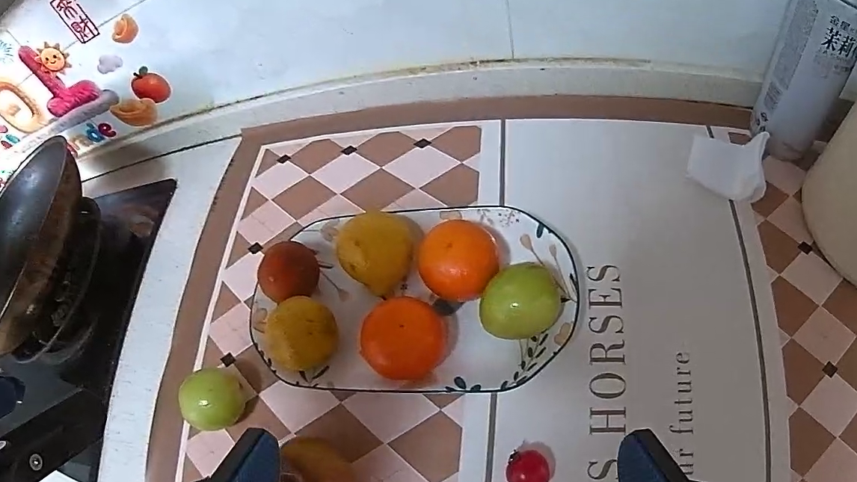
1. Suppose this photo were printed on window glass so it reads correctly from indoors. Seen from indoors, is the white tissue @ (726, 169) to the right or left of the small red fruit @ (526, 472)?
right
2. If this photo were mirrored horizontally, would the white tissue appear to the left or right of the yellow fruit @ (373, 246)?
left
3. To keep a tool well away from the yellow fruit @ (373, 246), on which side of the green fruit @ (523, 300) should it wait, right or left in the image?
right
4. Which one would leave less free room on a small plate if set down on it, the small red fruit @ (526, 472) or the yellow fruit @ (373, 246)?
the yellow fruit
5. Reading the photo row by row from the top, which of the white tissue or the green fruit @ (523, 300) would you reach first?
the white tissue
